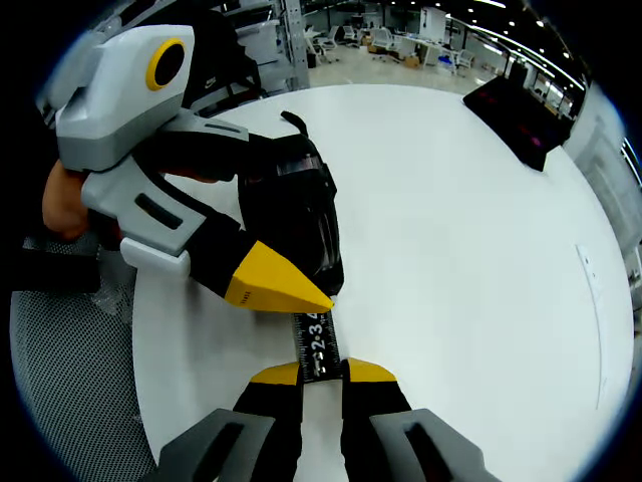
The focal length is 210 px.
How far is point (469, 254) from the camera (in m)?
0.15
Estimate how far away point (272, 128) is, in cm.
26.7
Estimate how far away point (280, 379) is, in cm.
8.3
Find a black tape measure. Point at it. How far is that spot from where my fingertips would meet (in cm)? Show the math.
Where the fingertips would meet: pixel (329, 352), depth ≈ 12.5 cm
Black tape measure: pixel (319, 360), depth ≈ 10.4 cm
Ahead = object depth − fingertip depth = 10.4 − 12.5 = -2.1 cm
Right of the fingertips ≈ -0.6 cm
Down from the fingertips ≈ -0.5 cm
Distance = √(ahead² + right² + down²) = √((-2.1)² + (-0.6)² + (-0.5)²) = 2.2 cm
